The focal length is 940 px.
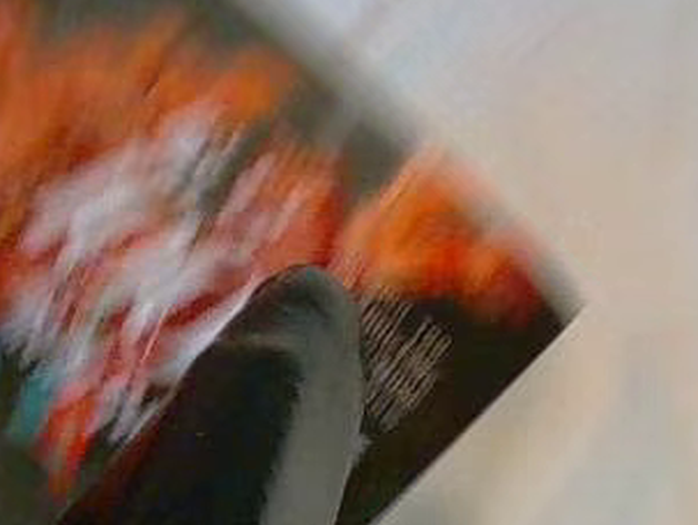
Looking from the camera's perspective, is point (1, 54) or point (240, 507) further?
point (1, 54)

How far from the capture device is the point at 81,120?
0.184 meters

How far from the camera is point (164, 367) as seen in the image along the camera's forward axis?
6.57 inches

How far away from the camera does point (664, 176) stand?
0.253 meters

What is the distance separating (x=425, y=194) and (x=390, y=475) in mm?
61

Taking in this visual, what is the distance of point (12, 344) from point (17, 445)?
0.66 inches

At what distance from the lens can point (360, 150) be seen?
20.0 centimetres

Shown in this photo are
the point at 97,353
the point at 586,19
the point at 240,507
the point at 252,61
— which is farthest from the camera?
the point at 586,19

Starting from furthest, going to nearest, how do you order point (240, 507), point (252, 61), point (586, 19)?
point (586, 19) > point (252, 61) > point (240, 507)

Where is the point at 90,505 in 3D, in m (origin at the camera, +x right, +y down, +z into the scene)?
(-0.018, 0.017, 0.069)

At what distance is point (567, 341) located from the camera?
212 millimetres

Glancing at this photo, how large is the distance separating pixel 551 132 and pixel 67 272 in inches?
5.16

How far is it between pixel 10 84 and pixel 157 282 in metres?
0.048

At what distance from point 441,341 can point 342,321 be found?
88 mm

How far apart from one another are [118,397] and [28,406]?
0.013 metres

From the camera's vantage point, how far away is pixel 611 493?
0.652 feet

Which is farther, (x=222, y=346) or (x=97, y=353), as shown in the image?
(x=97, y=353)

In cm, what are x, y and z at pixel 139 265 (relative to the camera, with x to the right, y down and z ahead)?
(-3.6, 0.1, 17.4)

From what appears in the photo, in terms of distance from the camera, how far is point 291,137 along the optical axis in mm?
196

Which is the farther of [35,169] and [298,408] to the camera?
[35,169]

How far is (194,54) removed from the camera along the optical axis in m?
0.200

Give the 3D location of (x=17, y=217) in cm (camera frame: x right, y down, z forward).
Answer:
(-5.6, -0.8, 17.1)

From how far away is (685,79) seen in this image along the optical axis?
278mm
